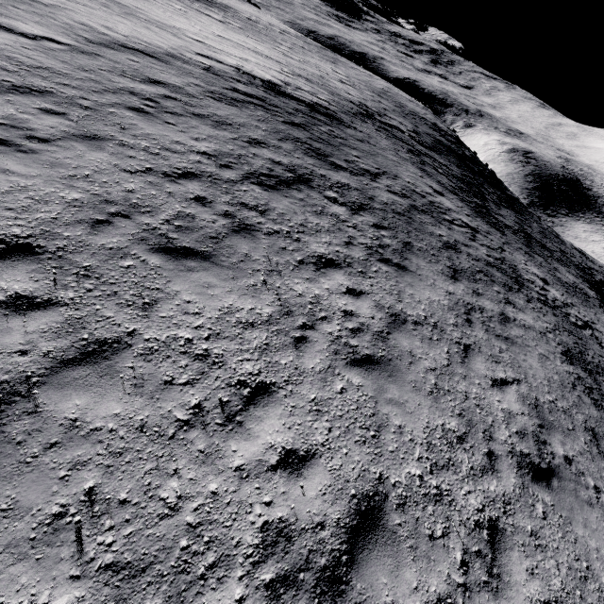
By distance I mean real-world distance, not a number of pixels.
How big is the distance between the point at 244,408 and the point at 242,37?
27303mm

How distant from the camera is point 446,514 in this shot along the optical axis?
14.5ft

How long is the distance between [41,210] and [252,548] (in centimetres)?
594

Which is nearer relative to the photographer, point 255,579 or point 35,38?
point 255,579

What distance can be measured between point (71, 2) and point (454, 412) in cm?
2081

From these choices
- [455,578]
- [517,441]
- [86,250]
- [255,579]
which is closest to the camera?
[255,579]

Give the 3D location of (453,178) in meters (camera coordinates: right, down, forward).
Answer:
(11.14, -9.06, 22.22)

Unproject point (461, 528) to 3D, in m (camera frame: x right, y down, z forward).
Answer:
(2.31, 3.28, 4.37)

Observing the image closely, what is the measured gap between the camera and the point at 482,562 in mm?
4164

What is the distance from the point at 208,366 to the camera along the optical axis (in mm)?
4410

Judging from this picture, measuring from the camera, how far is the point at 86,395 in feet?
11.7

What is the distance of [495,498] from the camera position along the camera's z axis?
16.4 feet

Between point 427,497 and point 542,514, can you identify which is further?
point 542,514

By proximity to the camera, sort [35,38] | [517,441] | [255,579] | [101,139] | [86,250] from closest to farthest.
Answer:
[255,579] < [86,250] < [517,441] < [101,139] < [35,38]

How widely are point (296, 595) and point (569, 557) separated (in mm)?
4810

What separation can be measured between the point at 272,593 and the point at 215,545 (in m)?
0.74

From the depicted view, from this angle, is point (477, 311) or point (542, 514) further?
point (477, 311)

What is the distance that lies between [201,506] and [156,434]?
955mm

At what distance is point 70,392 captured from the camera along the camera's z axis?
11.6ft

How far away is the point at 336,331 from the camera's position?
5.99 meters

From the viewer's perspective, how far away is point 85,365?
3771 millimetres

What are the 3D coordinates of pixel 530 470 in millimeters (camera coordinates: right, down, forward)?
(4387, 3229, 5789)

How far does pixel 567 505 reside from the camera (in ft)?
18.5
